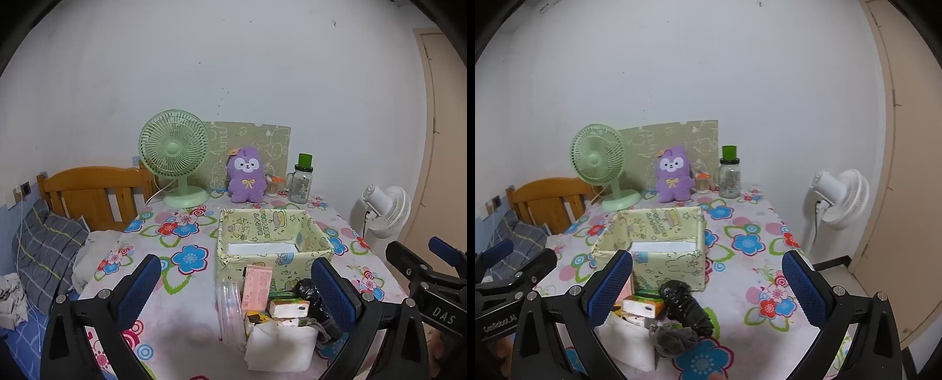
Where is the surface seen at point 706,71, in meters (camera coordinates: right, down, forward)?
(-0.005, -0.515, 0.591)

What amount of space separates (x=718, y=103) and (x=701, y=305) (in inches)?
26.99

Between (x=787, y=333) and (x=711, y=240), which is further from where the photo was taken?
(x=711, y=240)

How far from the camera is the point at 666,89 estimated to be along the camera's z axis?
2.016 ft

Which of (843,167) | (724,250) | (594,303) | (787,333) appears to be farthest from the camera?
(843,167)

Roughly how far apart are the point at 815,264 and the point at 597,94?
166.5 cm

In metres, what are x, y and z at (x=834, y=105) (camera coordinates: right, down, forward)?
(0.636, -0.473, 0.635)

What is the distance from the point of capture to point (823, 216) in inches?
27.10

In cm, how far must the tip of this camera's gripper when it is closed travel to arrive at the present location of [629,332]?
17.1

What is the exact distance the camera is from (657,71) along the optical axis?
22.72 inches

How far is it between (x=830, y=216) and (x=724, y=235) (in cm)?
52.9

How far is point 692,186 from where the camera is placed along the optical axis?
0.677 meters

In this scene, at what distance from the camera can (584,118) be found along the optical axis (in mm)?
627

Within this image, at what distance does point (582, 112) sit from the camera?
61.2 cm

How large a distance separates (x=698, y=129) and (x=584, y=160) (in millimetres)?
457

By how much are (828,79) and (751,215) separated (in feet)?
2.575

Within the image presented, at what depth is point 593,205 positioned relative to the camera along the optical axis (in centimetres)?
66.3

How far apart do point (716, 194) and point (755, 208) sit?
0.171 m

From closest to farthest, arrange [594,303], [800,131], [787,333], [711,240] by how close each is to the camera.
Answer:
[594,303] < [787,333] < [711,240] < [800,131]

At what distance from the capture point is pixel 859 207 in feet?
1.703

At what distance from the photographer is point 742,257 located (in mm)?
379

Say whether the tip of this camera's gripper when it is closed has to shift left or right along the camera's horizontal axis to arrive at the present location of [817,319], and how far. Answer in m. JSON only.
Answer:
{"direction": "right", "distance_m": 0.048}

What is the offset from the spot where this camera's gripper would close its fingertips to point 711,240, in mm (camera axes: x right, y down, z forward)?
(9, 63, 314)

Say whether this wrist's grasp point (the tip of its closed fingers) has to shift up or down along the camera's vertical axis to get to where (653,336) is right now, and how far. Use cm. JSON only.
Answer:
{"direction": "down", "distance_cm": 13.2}

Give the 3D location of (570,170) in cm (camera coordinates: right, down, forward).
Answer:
(-69.2, -15.3, 71.5)

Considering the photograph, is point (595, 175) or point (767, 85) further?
point (767, 85)

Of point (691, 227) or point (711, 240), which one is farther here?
point (711, 240)
